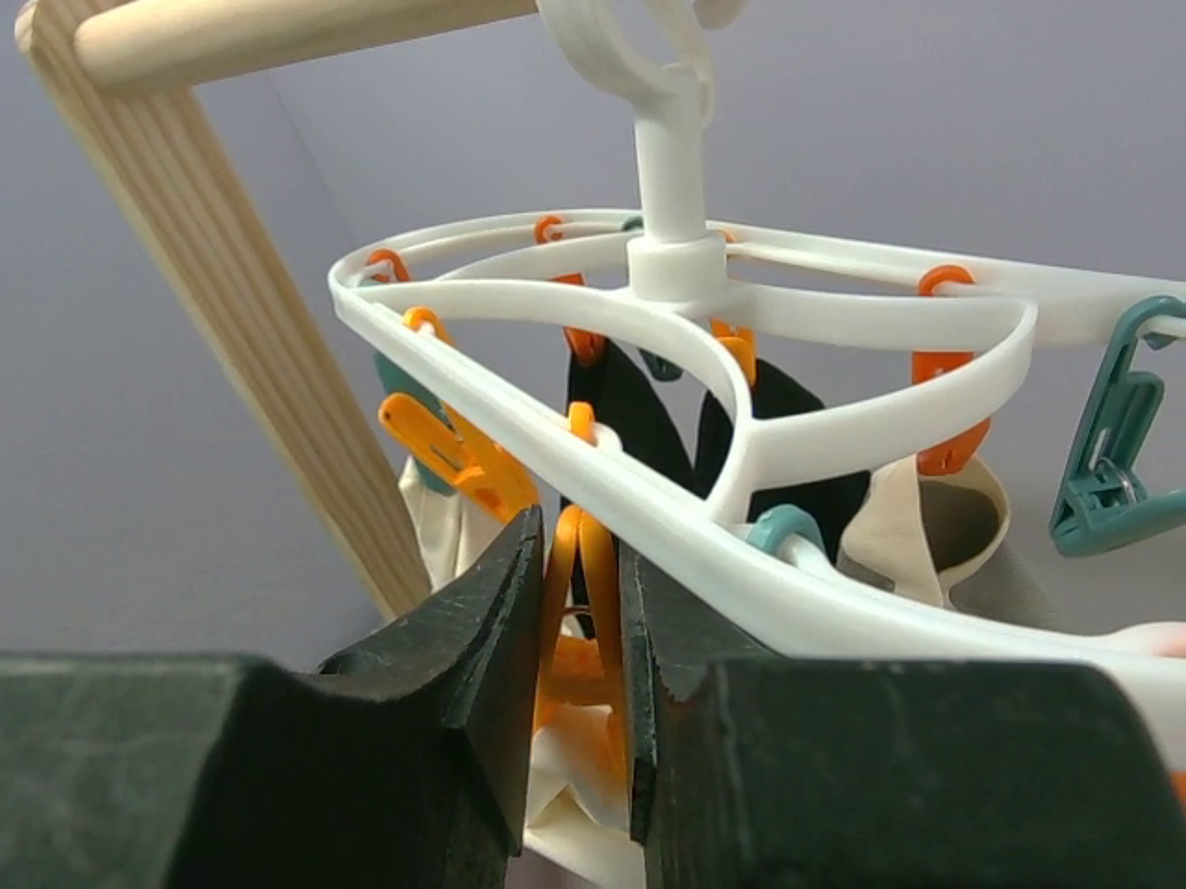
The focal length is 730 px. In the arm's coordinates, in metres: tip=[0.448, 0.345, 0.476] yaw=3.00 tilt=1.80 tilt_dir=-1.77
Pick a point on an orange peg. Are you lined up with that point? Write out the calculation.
Orange peg: at (597, 556)
Going straight down, the gripper lands at: (581, 531)
Gap right in the picture ≈ 0.006 m
Gap up in the picture ≈ -0.016 m
Picture right, in the arm's axes = (cos(yaw), sin(yaw)) = (cos(3.00), sin(3.00)) = (-0.990, 0.141)
Picture up, in the arm's axes = (-sin(yaw), cos(yaw)) = (-0.141, -0.990)
Move = gap right × picture right + gap up × picture up = 0.006 × (-0.990, 0.141) + (-0.016) × (-0.141, -0.990) = (-0.004, 0.017) m
New position = tip + move = (0.448, 0.345) + (-0.004, 0.017) = (0.444, 0.362) m
Length of the move = √((-0.004)² + 0.017²) = 0.017 m
Lined up (within 0.02 m)? 0.017 < 0.02, so yes
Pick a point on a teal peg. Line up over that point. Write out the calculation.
Teal peg: at (1112, 445)
Going straight down, the gripper lands at: (581, 531)
Gap right in the picture ≈ 0.131 m
Gap up in the picture ≈ 0.045 m
Picture right, in the arm's axes = (cos(yaw), sin(yaw)) = (cos(3.00), sin(3.00)) = (-0.990, 0.141)
Picture up, in the arm's axes = (-sin(yaw), cos(yaw)) = (-0.141, -0.990)
Move = gap right × picture right + gap up × picture up = 0.131 × (-0.990, 0.141) + 0.045 × (-0.141, -0.990) = (-0.136, -0.026) m
New position = tip + move = (0.448, 0.345) + (-0.136, -0.026) = (0.312, 0.319) m
Length of the move = √((-0.136)² + (-0.026)²) = 0.138 m
Lined up to begin with (within 0.02 m)? 0.138 ≥ 0.02, so no
